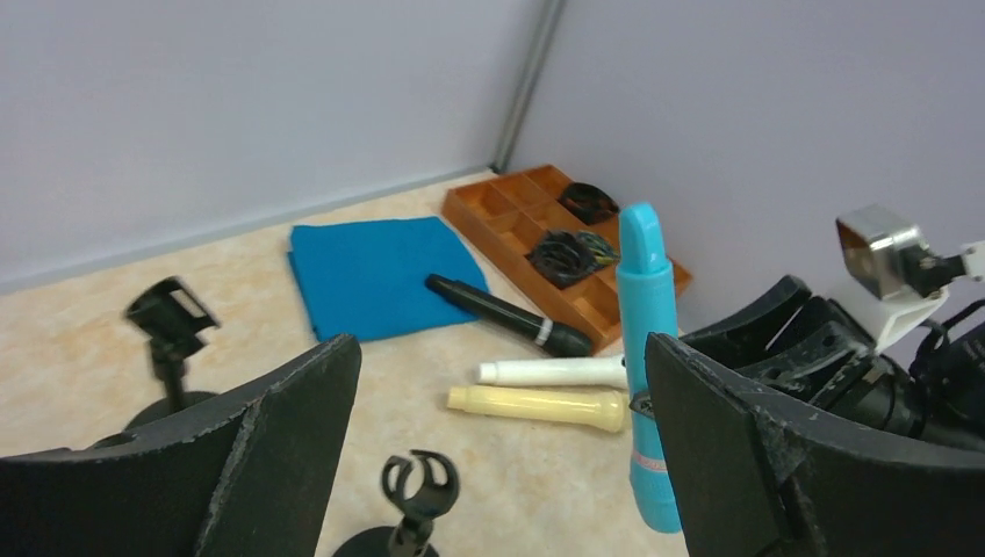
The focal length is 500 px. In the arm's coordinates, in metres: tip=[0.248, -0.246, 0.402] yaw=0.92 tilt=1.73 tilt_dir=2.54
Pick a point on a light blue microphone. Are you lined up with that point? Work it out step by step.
Light blue microphone: at (645, 272)
Where the gripper would land, going straight down: below the image
Gap right in the image ≈ 0.095 m
Gap up in the image ≈ 0.113 m
Image right, in the arm's axes = (cos(yaw), sin(yaw)) = (cos(0.92), sin(0.92)) = (0.606, 0.796)
Image up, in the arm's axes = (-sin(yaw), cos(yaw)) = (-0.796, 0.606)
Move = gap right × image right + gap up × image up = 0.095 × (0.606, 0.796) + 0.113 × (-0.796, 0.606) = (-0.032, 0.144) m
New position = tip + move = (0.248, -0.246) + (-0.032, 0.144) = (0.216, -0.102) m
Length of the move = √((-0.032)² + 0.144²) = 0.148 m
Lined up (within 0.02 m)? 0.148 ≥ 0.02, so no
